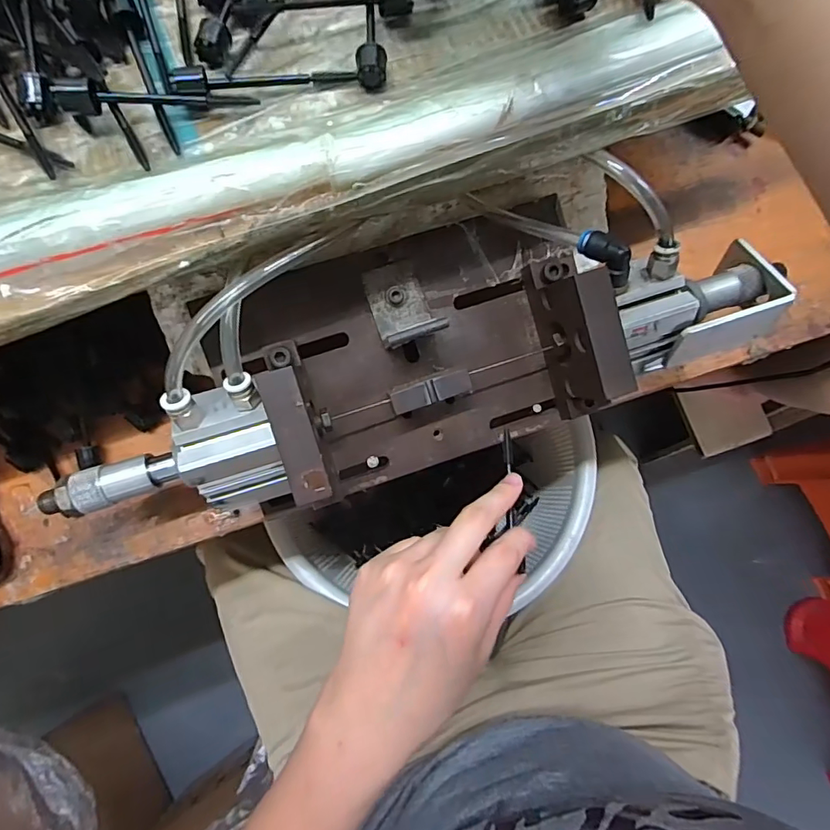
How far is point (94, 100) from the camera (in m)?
0.226
